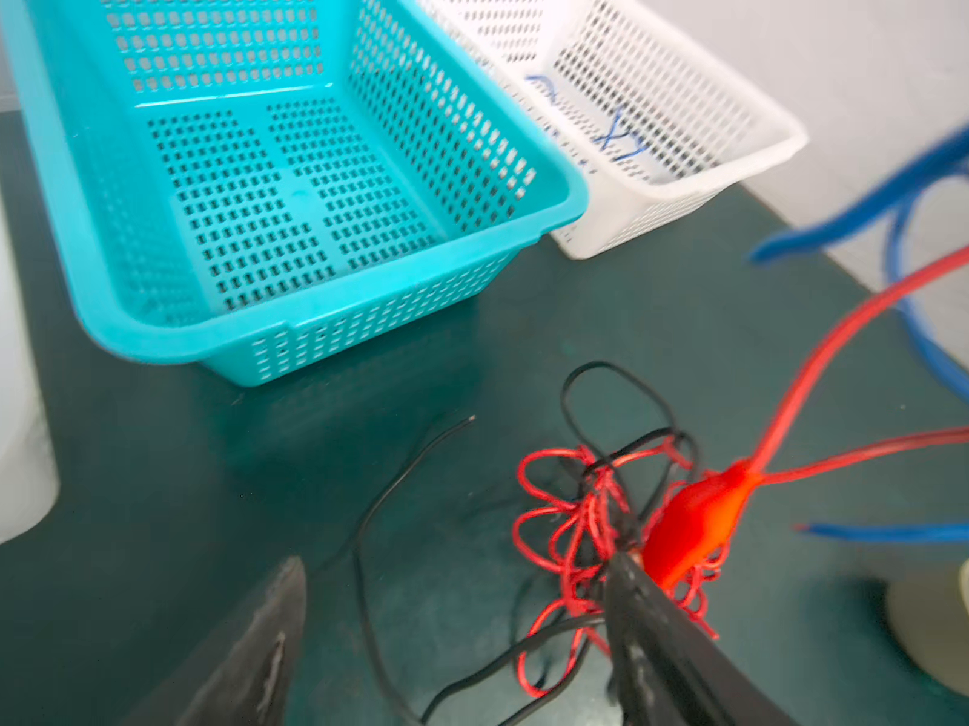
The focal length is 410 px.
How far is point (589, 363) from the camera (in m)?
0.317
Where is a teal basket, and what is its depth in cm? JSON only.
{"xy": [296, 177], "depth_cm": 34.9}
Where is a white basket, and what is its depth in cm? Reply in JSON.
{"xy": [595, 64], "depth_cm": 49.8}
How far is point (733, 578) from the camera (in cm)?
25.5
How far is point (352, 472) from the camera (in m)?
0.240
